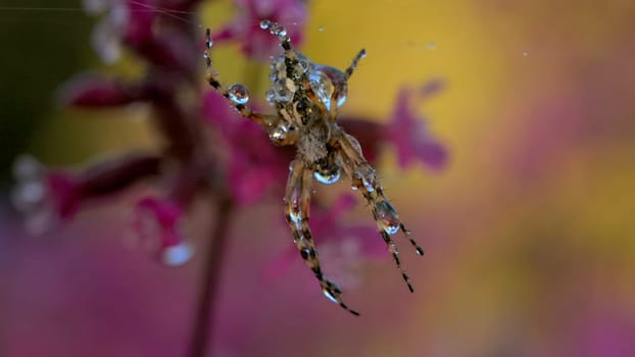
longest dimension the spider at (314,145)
0.8 inches
